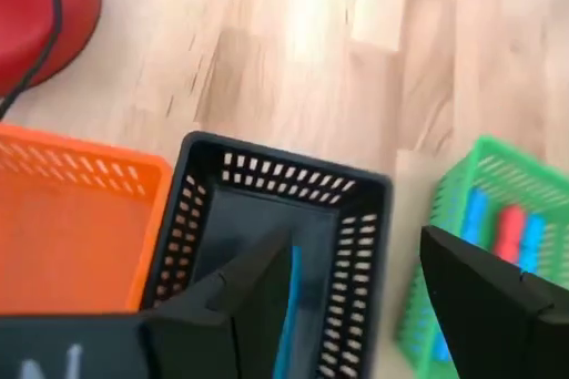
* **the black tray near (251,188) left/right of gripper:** Left
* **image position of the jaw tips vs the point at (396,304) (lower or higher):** Higher
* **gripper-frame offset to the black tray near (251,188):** 0.058 m to the left; 0.025 m down; 0.113 m forward
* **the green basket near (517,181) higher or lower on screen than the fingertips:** Higher
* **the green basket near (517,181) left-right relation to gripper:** Right
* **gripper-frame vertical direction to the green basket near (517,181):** Down
